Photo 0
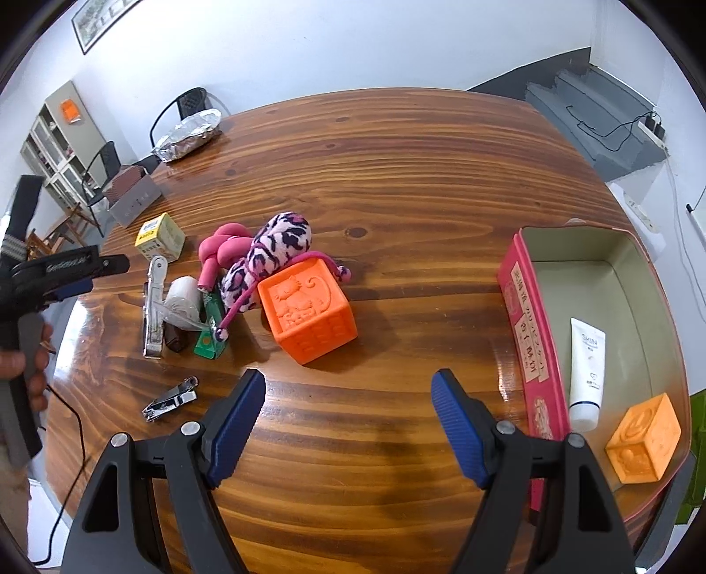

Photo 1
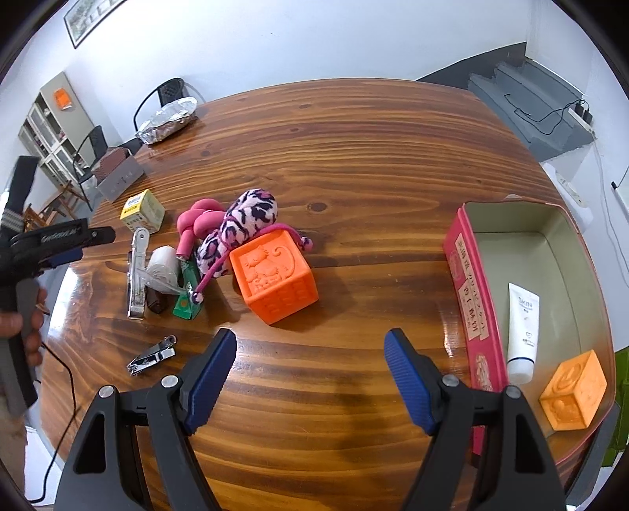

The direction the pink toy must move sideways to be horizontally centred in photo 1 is right.
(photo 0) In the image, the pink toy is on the left.
